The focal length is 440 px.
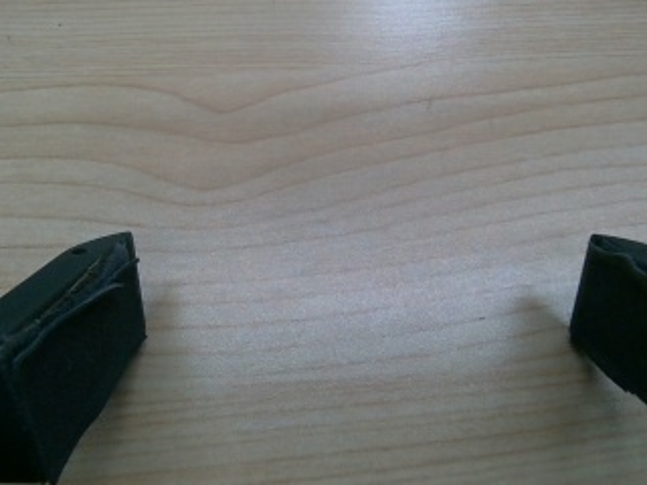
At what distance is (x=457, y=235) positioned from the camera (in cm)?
10.9

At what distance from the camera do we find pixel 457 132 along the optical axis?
0.397ft

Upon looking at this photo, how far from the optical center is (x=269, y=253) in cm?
10.6

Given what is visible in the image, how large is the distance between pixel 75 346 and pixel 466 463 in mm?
76

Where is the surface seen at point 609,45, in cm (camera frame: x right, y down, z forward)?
(8.7, -6.0, 13.5)

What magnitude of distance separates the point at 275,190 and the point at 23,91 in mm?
81

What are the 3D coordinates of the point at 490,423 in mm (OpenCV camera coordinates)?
(35, 38, 92)

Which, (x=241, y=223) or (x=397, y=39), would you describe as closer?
(x=241, y=223)

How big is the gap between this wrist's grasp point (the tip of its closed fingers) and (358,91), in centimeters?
4.7

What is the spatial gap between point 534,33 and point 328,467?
0.446 ft

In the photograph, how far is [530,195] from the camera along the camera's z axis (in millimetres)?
114

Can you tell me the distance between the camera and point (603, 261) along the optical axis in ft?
0.25

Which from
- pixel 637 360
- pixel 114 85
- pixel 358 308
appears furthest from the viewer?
pixel 114 85

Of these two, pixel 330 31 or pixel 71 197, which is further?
pixel 330 31

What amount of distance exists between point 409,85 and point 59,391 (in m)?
0.11

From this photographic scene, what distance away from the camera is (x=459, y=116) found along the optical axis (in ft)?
0.40

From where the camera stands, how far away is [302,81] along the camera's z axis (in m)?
0.13

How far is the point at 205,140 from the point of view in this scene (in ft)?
0.39

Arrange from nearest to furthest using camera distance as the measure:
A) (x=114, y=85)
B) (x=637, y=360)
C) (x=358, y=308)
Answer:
(x=637, y=360) → (x=358, y=308) → (x=114, y=85)

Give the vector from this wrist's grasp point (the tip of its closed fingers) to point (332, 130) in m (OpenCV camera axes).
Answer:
(-0.004, -0.033, 0.008)

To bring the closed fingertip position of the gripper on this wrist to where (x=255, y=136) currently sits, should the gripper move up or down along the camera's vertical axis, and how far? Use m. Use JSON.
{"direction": "up", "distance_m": 0.031}

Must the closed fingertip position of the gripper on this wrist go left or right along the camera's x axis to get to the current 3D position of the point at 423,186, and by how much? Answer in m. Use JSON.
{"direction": "right", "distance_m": 0.019}

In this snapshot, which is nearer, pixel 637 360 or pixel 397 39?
pixel 637 360

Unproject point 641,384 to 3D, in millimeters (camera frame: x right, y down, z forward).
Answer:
(52, 23, 73)

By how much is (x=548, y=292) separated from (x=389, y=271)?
3.8 centimetres

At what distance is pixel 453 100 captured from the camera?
12.5 centimetres
